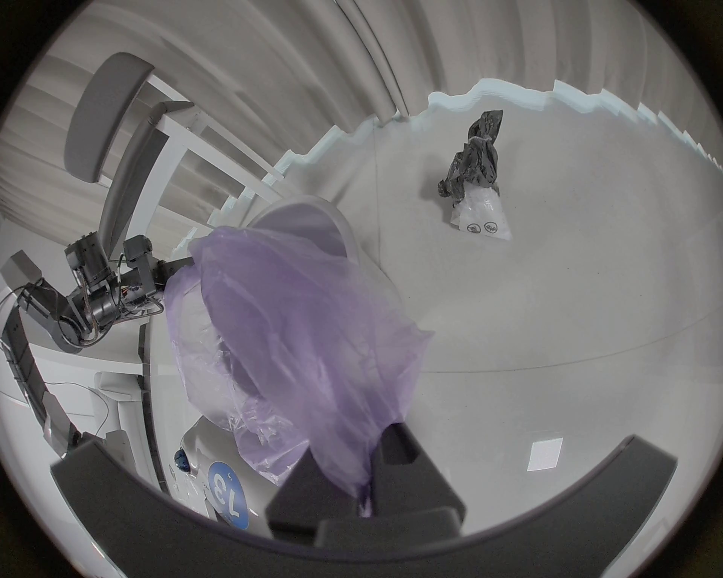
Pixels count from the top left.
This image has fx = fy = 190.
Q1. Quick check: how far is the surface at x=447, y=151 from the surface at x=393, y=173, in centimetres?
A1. ~14.6 cm

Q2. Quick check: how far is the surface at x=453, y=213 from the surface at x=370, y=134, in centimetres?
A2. ~43.1 cm

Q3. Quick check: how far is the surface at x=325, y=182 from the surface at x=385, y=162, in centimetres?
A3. ~19.0 cm

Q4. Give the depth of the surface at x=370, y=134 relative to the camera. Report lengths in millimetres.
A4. ~516 mm

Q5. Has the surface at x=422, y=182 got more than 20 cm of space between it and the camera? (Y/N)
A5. Y

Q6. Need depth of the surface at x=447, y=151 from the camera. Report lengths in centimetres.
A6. ~38.3 cm

